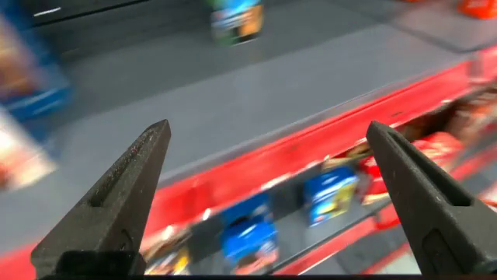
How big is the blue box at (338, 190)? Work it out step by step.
True size: about 11.2 cm
Edges: (306, 205), (357, 183)
Size in the image = sqrt((357 - 306)^2 + (205 - 183)^2) = 56 px
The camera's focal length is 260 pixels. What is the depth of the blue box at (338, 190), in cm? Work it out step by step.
Depth = focal length * true size / size in the image = 260 * 11.2 / 56 = 52.0 cm
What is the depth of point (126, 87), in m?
0.289
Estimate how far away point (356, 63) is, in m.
0.291
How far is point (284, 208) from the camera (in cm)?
59.1
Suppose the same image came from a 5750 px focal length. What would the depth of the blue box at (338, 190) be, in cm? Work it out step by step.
Depth = focal length * true size / size in the image = 5750 * 11.2 / 56 = 1150.0 cm
